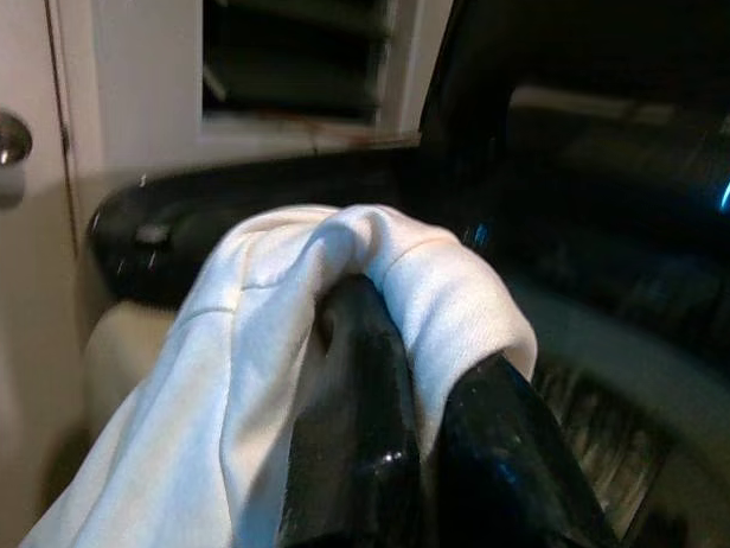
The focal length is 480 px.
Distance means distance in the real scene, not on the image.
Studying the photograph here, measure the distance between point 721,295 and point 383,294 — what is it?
0.49 metres

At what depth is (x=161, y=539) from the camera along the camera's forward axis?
0.300 ft

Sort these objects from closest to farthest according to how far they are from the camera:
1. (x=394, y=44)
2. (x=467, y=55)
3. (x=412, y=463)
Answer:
(x=412, y=463) → (x=467, y=55) → (x=394, y=44)

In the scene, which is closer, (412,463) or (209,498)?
(412,463)

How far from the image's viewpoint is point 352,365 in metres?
0.07

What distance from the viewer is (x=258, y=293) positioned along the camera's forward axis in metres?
0.11

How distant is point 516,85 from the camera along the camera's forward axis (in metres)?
0.54

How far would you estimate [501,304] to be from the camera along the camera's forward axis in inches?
2.97

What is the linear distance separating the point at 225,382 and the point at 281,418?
0.02 metres

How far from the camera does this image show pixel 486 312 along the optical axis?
72mm

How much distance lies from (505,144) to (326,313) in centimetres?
53.8

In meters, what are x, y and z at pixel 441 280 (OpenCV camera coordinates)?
(0.012, 0.001, 0.078)

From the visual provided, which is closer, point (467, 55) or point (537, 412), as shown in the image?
point (537, 412)

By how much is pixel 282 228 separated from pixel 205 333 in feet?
0.13

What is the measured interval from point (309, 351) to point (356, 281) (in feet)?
0.06

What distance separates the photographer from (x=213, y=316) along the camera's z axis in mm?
115

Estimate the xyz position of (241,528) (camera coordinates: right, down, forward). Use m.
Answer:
(-0.023, 0.046, 0.087)

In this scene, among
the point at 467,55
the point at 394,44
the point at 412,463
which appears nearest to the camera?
the point at 412,463

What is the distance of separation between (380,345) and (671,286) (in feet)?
1.67

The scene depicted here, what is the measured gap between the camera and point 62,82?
487 mm

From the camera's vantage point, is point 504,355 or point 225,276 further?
point 225,276

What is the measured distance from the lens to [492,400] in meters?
0.06

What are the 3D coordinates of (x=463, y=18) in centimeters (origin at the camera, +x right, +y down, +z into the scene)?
(10.9, -28.2, 52.4)
